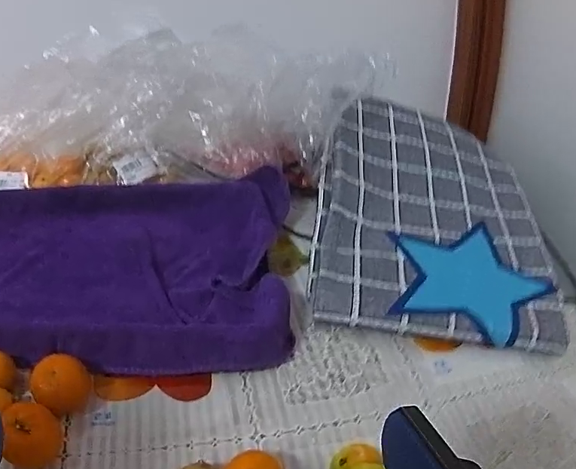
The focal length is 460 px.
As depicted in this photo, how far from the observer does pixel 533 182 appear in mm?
586

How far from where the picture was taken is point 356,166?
47.6cm

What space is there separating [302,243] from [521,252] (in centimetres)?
22.2

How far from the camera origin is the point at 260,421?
28.1 centimetres

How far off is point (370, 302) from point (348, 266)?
0.153 feet

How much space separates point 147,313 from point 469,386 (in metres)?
0.255

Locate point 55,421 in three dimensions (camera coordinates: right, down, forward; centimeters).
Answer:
(-13.4, 11.1, 23.3)

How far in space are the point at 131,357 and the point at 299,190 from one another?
309 mm

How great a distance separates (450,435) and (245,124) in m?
0.364

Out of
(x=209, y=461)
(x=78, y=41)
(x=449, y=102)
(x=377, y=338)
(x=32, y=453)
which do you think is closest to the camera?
(x=32, y=453)

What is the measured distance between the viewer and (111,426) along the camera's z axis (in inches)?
10.36

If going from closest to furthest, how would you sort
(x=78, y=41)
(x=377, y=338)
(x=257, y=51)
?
(x=377, y=338) < (x=257, y=51) < (x=78, y=41)

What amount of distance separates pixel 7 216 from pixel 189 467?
13.80 inches

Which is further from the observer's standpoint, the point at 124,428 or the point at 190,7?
the point at 190,7

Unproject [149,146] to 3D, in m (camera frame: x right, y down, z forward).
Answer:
(-0.150, -0.099, 0.492)

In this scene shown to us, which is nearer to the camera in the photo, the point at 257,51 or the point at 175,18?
the point at 257,51

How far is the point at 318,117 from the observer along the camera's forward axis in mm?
456

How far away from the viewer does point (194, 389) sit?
0.974 feet

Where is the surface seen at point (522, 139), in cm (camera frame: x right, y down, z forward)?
(34.1, -13.9, 59.9)

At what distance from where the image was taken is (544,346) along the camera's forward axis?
33.7 cm

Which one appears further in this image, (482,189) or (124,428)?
(482,189)

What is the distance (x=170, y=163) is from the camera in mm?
489

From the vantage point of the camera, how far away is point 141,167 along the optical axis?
49.2cm
